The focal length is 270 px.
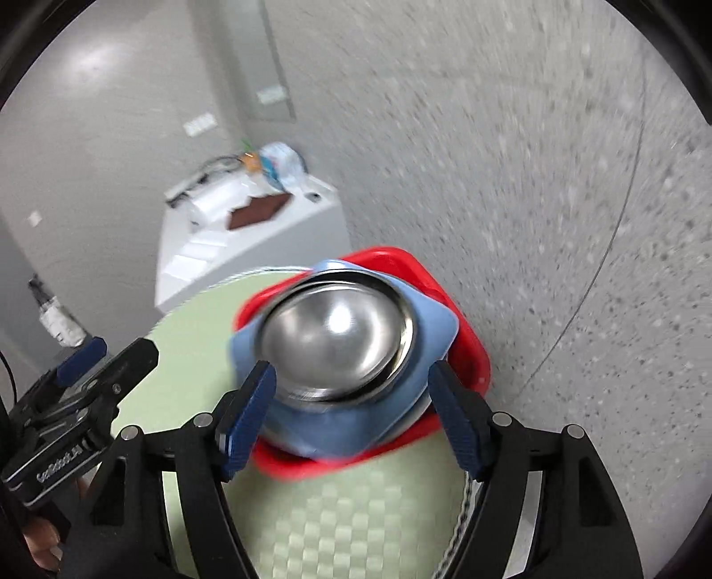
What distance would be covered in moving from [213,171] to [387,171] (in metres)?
1.314

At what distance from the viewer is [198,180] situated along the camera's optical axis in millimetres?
1305

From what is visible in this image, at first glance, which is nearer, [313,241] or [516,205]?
[516,205]

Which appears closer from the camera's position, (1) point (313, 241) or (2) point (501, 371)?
(2) point (501, 371)

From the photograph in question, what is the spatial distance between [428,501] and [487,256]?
33.6 cm

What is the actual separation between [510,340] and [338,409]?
1.201ft

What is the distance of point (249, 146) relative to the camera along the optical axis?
4.685 ft

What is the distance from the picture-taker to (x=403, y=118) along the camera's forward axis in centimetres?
35.6

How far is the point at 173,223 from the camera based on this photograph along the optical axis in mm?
992

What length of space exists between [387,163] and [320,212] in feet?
1.052

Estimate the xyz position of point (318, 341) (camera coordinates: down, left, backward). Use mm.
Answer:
(40, 26, -230)

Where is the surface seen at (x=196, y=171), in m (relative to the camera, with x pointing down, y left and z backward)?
(-0.747, 0.923, -1.350)

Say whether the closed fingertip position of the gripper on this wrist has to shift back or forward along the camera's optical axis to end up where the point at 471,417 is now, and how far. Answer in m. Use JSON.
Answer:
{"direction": "back", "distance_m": 0.053}

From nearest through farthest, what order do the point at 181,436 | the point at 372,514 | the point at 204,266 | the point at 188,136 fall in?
the point at 181,436
the point at 372,514
the point at 204,266
the point at 188,136

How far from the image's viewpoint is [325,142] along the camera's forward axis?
0.621m

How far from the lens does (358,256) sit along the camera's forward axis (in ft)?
1.083

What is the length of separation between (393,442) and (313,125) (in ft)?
2.345

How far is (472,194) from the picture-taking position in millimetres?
335

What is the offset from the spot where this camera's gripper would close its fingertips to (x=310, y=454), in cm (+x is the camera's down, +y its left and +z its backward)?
(7.8, 2.8, -4.2)

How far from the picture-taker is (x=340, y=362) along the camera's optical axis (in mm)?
213

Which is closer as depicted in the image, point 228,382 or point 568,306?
point 568,306

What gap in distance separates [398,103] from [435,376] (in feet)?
1.339

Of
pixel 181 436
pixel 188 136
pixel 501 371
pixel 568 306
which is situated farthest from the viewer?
pixel 188 136

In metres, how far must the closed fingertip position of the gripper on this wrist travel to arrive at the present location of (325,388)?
0.078

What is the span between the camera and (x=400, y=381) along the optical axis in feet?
0.659

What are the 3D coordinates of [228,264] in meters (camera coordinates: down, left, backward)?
(-0.080, 0.324, -0.683)

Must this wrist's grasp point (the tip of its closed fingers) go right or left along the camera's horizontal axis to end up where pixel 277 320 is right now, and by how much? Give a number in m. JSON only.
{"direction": "left", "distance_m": 0.066}
